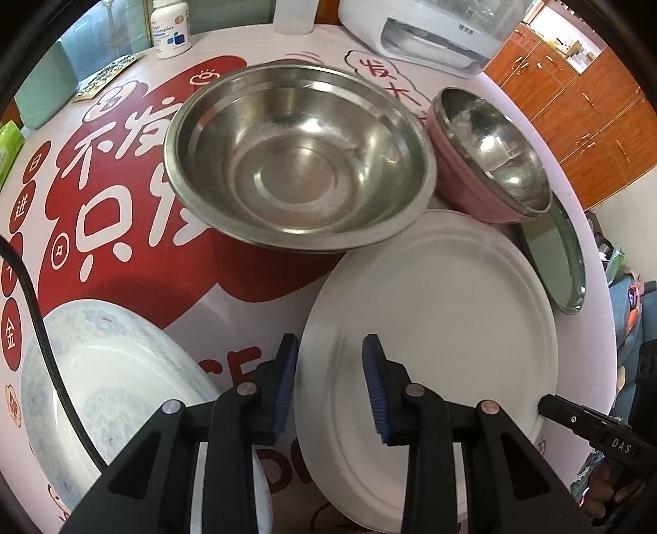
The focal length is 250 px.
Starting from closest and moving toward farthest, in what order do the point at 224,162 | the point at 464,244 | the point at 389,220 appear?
the point at 389,220 < the point at 224,162 < the point at 464,244

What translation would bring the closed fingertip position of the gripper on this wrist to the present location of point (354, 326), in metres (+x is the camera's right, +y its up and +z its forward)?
(0.015, 0.009, 0.002)

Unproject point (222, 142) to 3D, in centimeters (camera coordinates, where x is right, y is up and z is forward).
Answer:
(-6.4, 8.4, 13.0)

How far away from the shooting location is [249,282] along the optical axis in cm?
13.7

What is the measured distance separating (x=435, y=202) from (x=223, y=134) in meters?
0.16

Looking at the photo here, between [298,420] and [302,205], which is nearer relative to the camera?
[298,420]

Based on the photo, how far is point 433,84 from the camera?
25.7cm

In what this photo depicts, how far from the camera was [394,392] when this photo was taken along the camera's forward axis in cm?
7.5

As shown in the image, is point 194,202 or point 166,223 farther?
point 166,223

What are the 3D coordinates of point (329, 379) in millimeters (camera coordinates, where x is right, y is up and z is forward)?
(2, -48, 115)

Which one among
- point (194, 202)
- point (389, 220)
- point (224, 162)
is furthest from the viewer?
point (224, 162)

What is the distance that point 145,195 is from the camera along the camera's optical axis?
136 mm

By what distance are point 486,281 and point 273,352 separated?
0.517 feet

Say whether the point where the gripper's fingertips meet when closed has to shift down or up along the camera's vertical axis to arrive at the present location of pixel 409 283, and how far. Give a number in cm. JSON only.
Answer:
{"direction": "up", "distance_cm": 3.2}

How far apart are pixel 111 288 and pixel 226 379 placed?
0.10 m

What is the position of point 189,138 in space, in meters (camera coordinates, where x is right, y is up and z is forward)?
(-0.074, 0.076, 0.106)

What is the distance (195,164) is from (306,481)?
7.32 inches

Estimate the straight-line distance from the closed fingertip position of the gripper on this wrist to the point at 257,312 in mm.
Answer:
41

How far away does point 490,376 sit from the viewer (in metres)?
0.15

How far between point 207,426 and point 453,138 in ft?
0.60

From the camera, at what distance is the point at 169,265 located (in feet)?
0.42

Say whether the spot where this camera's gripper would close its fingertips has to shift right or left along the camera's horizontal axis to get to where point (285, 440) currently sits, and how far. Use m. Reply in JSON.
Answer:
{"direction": "left", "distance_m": 0.023}

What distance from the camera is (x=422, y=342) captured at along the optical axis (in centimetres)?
14.3

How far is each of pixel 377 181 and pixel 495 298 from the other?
0.12 metres

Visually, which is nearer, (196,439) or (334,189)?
(196,439)

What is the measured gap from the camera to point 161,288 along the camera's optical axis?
0.409 ft

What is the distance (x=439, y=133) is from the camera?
0.13 metres
